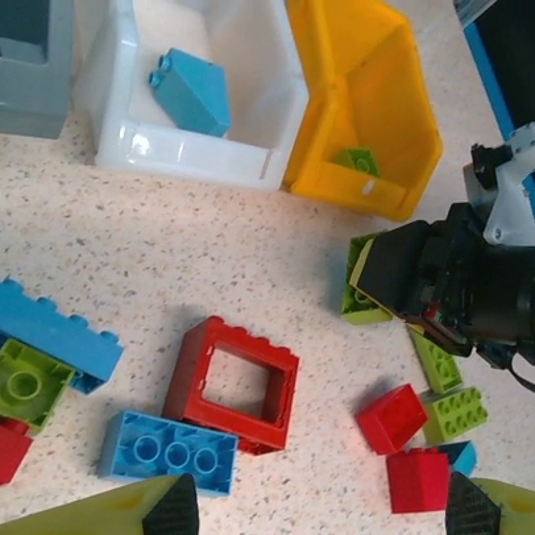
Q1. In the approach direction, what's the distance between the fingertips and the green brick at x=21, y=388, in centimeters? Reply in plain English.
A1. Depth-wise, along the approach, the green brick at x=21, y=388 lies in front of the fingers by 11.7 cm.

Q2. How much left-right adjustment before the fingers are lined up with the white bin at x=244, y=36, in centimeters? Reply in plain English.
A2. I need to move sideways to line up with the white bin at x=244, y=36, and the move is 5.8 cm left.

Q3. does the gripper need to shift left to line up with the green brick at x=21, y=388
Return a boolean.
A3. True

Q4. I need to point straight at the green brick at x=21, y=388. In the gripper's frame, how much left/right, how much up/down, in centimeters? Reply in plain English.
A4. The sideways and vertical offset from the gripper's axis to the green brick at x=21, y=388 is 13.4 cm left and 5.8 cm down.

